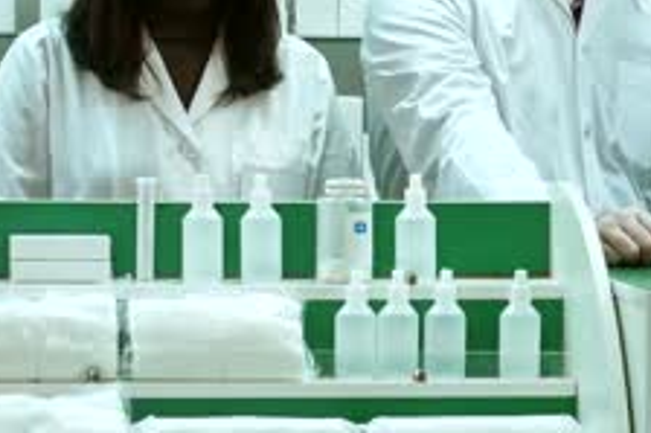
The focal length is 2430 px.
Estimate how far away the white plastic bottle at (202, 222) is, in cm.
300.2
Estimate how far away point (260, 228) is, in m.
3.01
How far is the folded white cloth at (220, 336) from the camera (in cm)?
274.6
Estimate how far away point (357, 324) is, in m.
2.85
